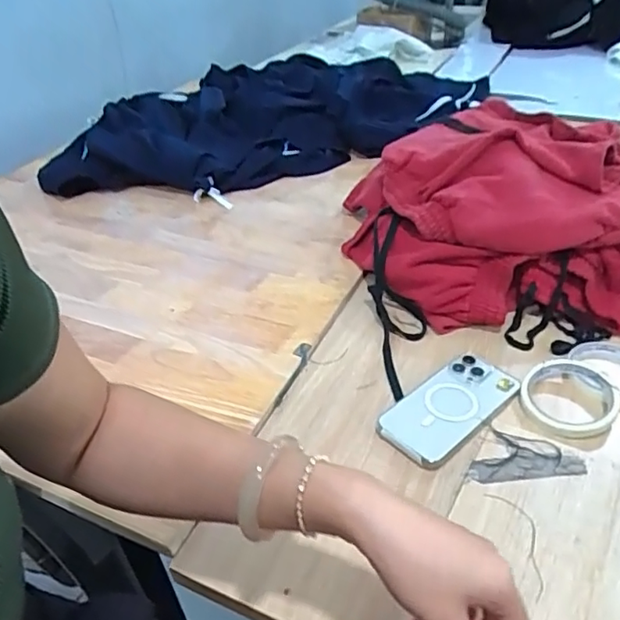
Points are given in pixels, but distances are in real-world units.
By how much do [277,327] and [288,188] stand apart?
385 mm

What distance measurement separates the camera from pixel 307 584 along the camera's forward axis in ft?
1.537

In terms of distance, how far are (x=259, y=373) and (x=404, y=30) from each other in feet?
4.387

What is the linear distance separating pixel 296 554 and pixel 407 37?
4.844 feet

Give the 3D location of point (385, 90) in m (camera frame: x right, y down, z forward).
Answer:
(0.158, -0.461, 1.193)

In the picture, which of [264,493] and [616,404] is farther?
[616,404]

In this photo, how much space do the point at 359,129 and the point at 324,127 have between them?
0.069 m

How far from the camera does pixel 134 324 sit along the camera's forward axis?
0.725 meters

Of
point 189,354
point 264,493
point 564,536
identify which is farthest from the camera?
point 189,354

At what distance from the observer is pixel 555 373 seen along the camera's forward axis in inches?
24.85

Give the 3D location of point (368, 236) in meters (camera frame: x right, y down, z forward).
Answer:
(0.082, -0.102, 0.790)

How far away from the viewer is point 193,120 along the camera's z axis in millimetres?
1128

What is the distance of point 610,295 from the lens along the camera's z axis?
0.690 m

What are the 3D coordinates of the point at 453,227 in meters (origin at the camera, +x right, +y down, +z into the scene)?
(0.179, -0.103, 0.707)

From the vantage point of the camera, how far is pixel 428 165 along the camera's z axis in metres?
0.760

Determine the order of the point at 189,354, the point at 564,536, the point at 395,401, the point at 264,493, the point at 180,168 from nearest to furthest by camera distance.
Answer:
the point at 264,493
the point at 564,536
the point at 395,401
the point at 189,354
the point at 180,168

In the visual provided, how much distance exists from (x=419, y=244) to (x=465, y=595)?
475 mm

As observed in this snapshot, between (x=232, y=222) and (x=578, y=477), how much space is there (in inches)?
25.79

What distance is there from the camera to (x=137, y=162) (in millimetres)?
1023

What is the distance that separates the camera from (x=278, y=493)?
1.137ft

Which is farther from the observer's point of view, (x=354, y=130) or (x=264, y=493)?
(x=354, y=130)

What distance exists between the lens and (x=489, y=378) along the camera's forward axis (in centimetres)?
62.4

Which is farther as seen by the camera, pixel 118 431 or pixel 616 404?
pixel 616 404
